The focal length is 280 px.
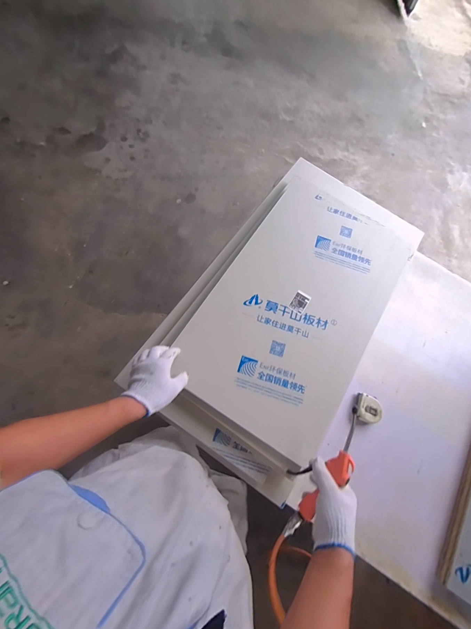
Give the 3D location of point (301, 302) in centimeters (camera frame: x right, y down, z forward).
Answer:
(16.8, -3.1, 70.7)

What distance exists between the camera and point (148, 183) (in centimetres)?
182.5

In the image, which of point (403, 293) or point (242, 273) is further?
point (403, 293)

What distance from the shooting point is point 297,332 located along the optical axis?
0.683m

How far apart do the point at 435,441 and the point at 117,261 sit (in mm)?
1631

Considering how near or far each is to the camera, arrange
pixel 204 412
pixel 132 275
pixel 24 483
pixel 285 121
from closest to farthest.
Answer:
pixel 24 483, pixel 204 412, pixel 132 275, pixel 285 121

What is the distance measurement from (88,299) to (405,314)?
4.877 feet

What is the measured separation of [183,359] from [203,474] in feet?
0.770

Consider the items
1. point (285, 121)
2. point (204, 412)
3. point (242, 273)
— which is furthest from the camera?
point (285, 121)

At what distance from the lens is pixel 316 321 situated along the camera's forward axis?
2.281 ft

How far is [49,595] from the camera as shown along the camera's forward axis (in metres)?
0.185

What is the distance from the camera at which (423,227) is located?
71.52 inches

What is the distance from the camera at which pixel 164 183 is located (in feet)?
6.039

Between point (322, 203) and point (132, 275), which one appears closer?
point (322, 203)

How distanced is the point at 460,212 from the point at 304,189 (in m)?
1.695

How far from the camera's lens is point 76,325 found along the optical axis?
57.87 inches

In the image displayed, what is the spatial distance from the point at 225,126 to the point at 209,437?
217.4 cm

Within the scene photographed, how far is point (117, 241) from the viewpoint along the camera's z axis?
1.650 meters

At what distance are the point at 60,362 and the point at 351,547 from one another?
4.742 ft

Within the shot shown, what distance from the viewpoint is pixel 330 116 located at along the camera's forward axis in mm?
2084

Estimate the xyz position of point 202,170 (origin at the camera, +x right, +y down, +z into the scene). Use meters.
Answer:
(-0.227, -0.983, 1.886)

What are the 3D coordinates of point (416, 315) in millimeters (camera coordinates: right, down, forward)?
(542, 2, 827)

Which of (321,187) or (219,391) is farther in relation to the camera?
(321,187)
